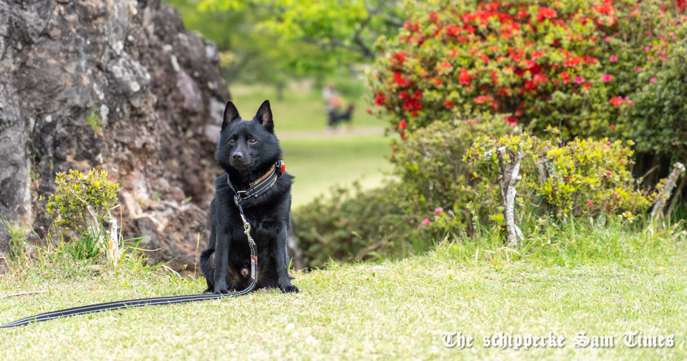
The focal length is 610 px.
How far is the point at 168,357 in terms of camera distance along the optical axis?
3066 mm

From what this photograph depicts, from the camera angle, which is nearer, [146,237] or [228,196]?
[228,196]

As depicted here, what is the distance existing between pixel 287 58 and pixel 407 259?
16037mm

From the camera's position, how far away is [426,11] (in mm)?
8250

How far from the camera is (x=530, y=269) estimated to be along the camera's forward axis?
16.7 ft

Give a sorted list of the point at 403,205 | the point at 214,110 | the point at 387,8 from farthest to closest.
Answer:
the point at 387,8, the point at 214,110, the point at 403,205

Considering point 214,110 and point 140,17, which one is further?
point 214,110

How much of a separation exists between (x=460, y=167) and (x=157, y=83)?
3901 mm

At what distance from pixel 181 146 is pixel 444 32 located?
3.74m

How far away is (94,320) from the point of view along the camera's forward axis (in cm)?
371

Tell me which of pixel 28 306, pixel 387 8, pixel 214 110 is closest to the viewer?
pixel 28 306

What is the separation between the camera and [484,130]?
264 inches

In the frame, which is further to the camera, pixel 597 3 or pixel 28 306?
pixel 597 3

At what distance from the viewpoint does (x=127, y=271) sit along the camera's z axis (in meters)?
5.16

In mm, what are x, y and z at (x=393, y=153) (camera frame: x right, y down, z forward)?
(660, -351, 7992)

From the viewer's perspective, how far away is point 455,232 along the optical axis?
6.75 metres

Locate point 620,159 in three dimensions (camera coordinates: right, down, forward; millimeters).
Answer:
(2722, -205, 5961)

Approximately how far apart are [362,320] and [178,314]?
1.15 m

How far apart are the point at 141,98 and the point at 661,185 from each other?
5644mm

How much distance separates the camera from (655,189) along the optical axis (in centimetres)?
684

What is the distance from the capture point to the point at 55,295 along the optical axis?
14.7 ft

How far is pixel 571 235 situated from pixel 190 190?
4.85m

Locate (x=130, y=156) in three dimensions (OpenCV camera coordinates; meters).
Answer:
(-2.41, -0.27, 6.85)
